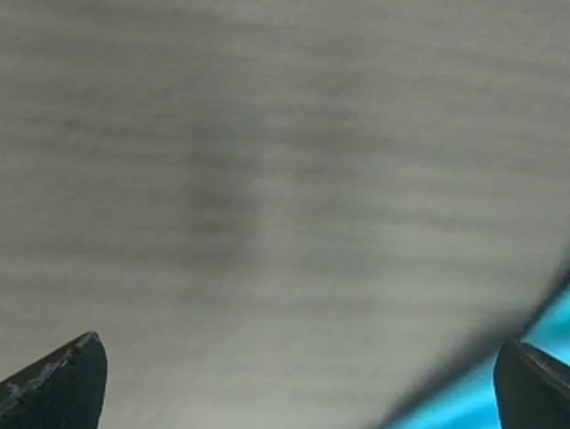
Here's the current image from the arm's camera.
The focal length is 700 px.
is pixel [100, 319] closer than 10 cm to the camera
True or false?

false

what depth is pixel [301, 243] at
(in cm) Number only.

23.8

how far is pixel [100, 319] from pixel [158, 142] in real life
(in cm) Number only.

5.9

